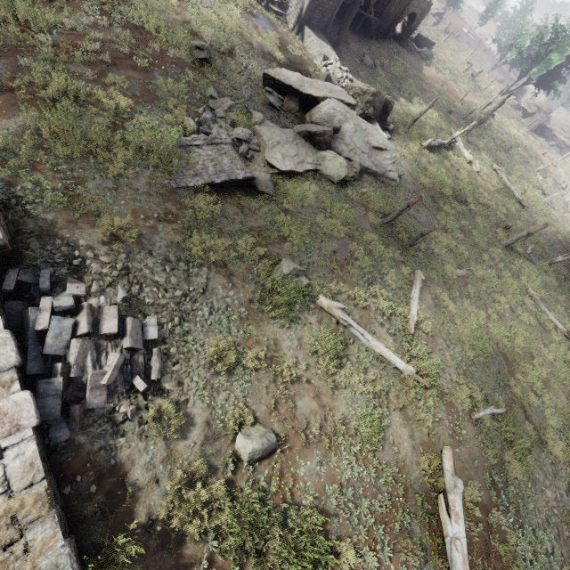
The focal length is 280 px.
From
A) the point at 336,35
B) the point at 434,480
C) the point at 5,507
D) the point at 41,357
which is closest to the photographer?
the point at 5,507

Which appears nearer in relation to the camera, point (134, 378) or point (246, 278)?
point (134, 378)

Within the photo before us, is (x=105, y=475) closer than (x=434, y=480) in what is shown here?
Yes

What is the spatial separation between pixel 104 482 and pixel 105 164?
318 inches

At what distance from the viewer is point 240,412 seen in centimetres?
721

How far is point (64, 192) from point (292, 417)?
8411 millimetres

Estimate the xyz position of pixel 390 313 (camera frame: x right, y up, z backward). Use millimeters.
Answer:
(4212, -1120, -11375)

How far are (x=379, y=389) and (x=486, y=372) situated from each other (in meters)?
7.23

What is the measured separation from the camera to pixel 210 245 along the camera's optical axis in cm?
919

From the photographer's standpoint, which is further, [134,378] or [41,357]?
[134,378]

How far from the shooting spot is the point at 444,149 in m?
26.8

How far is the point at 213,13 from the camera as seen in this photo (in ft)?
52.5

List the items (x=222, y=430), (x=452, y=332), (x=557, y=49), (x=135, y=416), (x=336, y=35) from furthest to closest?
(x=557, y=49) > (x=336, y=35) > (x=452, y=332) > (x=222, y=430) > (x=135, y=416)

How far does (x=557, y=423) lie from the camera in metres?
14.0

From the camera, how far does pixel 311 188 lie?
13477mm

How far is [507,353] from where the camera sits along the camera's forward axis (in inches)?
585

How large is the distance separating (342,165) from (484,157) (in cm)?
2594

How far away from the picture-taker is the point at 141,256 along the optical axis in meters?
7.63

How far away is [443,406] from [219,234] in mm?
9831

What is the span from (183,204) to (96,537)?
27.0 feet

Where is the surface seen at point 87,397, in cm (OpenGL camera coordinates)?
(-382, -218, -552)

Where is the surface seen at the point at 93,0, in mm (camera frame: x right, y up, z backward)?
(-7829, 11661, -11680)

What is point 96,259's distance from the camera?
22.7 feet
